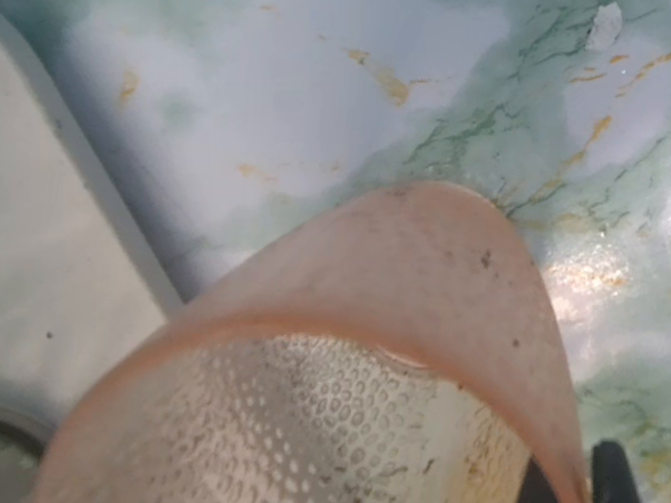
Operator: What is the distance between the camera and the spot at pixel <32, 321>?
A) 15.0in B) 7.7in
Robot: B
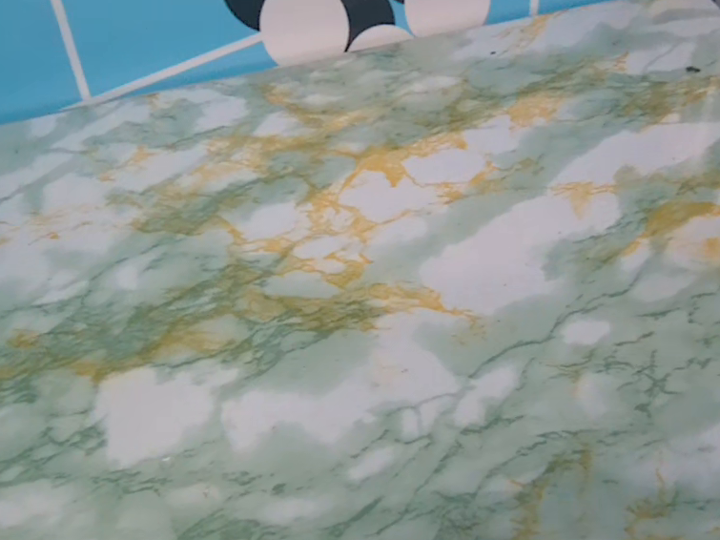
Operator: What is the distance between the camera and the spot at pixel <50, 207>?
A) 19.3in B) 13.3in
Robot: B
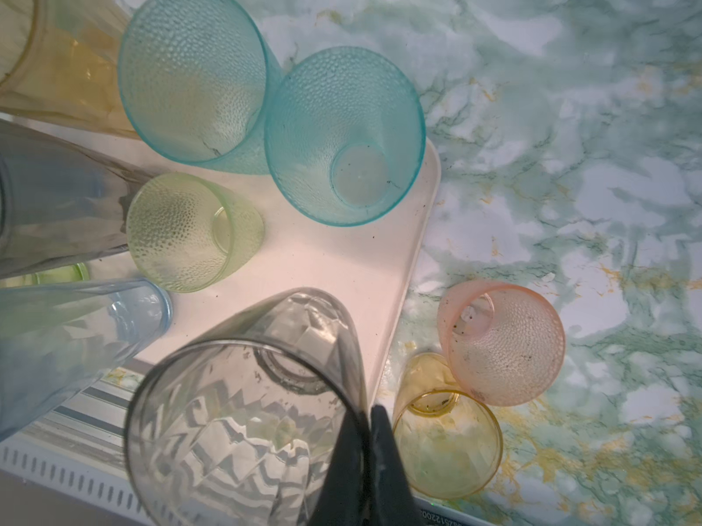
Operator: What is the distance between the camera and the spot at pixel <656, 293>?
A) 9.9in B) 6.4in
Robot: A
